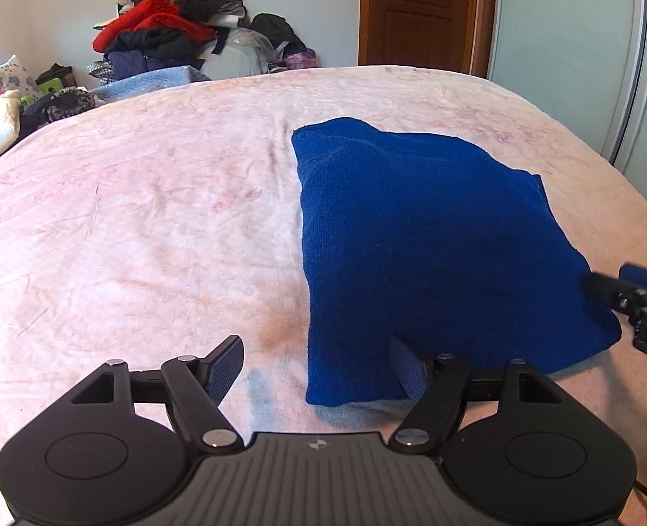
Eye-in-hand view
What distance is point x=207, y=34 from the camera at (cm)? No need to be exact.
146 cm.
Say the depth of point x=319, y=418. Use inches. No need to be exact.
6 in.
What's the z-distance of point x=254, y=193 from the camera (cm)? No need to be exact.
30 cm.
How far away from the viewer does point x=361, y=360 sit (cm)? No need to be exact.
15 cm.
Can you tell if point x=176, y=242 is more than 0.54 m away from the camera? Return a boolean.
False
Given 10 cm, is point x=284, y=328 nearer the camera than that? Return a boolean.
False
